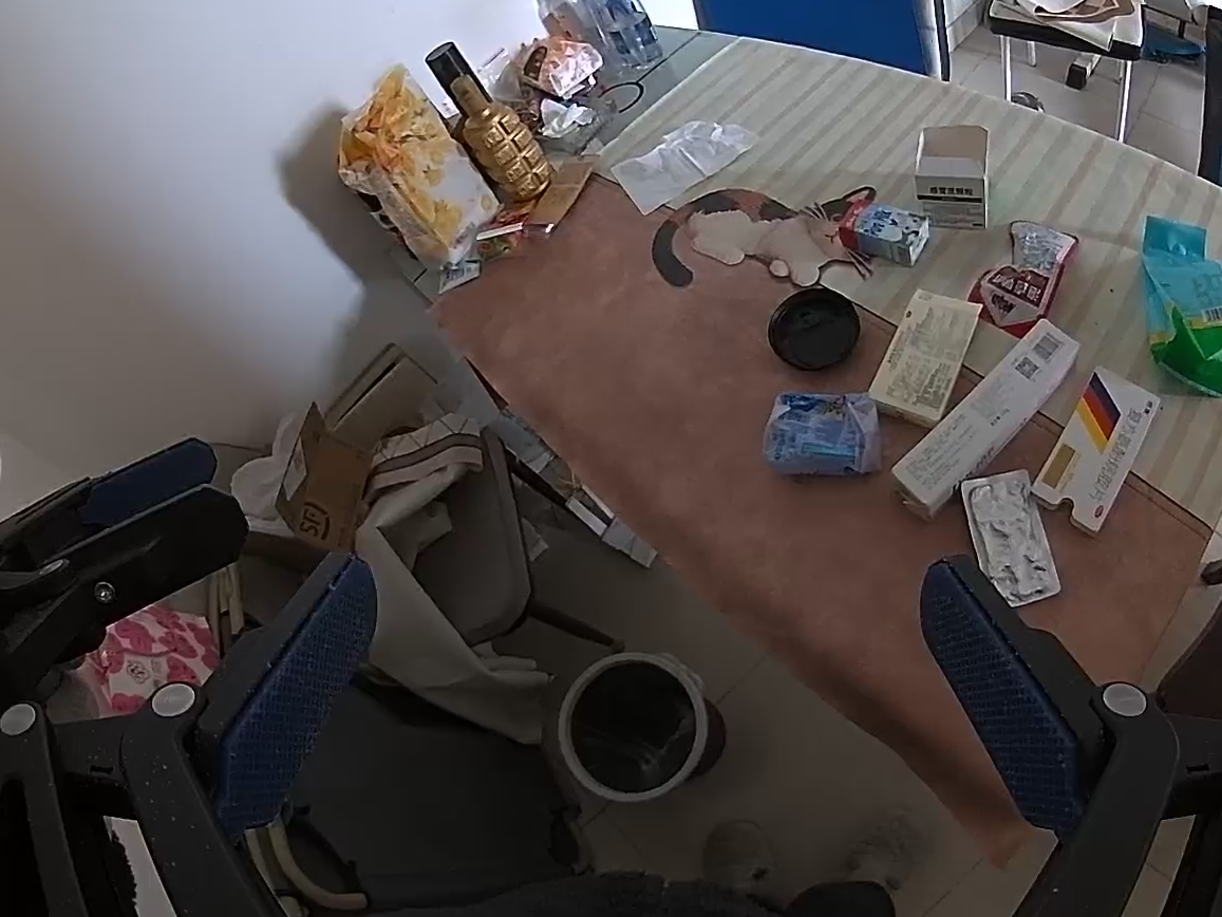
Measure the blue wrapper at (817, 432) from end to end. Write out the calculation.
Physical span ~ 10.1 cm
Edge pixels: (765, 432), (879, 434)
Span in pixels = sqrt((879 - 765)**2 + (434 - 432)**2) = 114 px
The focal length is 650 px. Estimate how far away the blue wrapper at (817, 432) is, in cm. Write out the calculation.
Depth = focal length * physical span / span in pixels = 650 * 10.1 / 114 = 57.6 cm
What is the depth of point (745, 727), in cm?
108.1
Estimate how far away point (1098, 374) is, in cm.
48.3
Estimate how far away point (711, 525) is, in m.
0.57
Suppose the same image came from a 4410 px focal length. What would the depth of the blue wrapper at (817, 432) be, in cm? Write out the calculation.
Depth = focal length * physical span / span in pixels = 4410 * 10.1 / 114 = 390.7 cm
